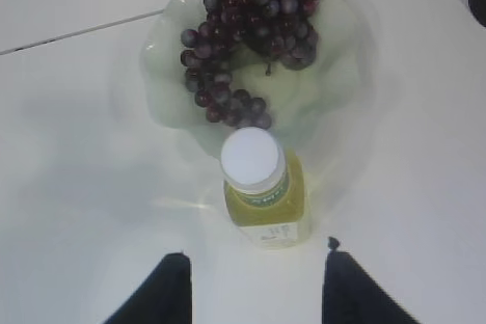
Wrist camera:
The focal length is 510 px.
In the camera view, does sliding the bottle at (265, 192) away from the dark grape at (189, 36) mean moving it right or left?
right
Excluding the object nearer the left edge of the view, which one remains, the dark grape at (189, 36) or the bottle at (265, 192)?
the bottle
If the photo were a map with north at the top, would the dark grape at (189, 36) be south of the bottle at (265, 192)?
no
If the camera moved only as far as the dark grape at (189, 36) is away, would it still fall short of the bottle at (265, 192)?
no
